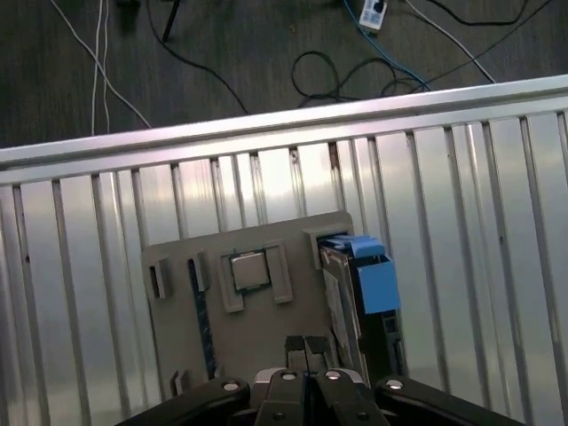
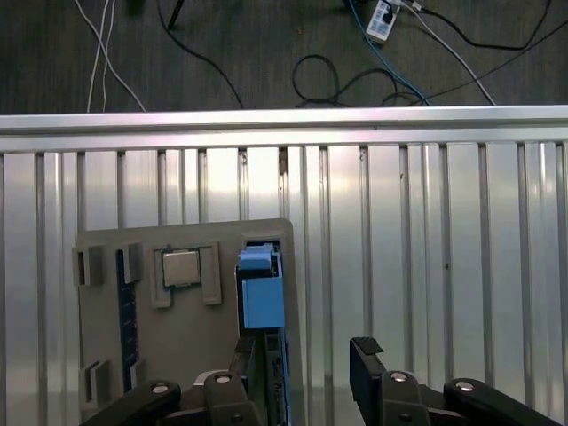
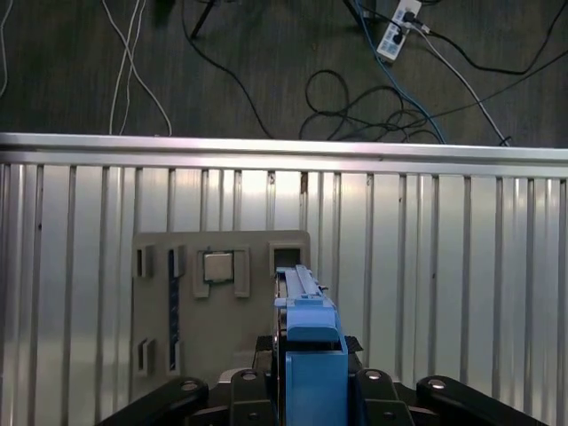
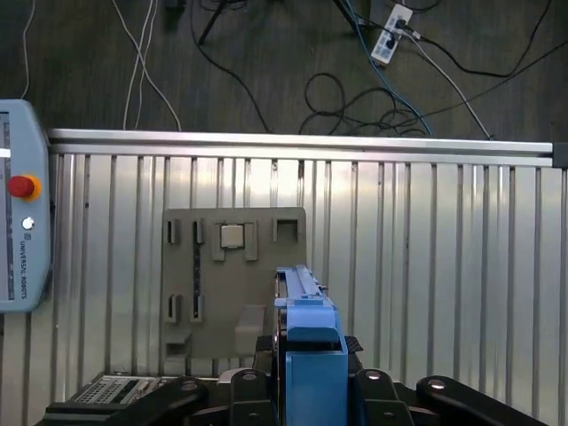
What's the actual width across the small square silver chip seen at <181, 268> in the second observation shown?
1.3 inches

